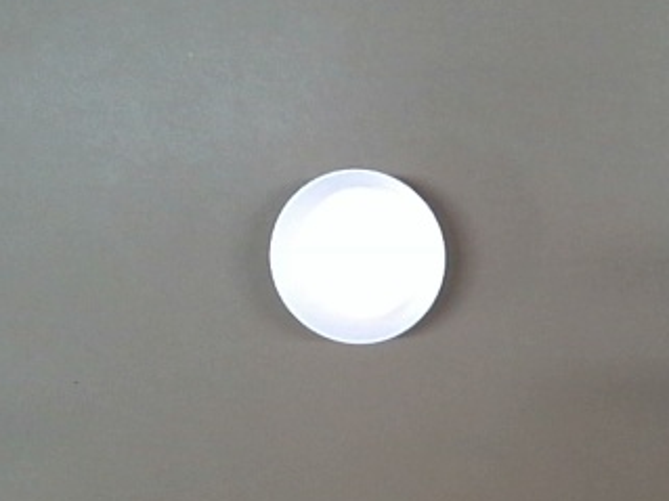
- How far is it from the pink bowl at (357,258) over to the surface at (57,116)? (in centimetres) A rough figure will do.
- 23 centimetres
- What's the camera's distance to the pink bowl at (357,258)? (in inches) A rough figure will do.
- 24 inches
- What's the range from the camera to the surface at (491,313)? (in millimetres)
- 594 millimetres
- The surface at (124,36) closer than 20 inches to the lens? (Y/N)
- N
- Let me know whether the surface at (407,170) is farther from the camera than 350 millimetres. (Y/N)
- Y
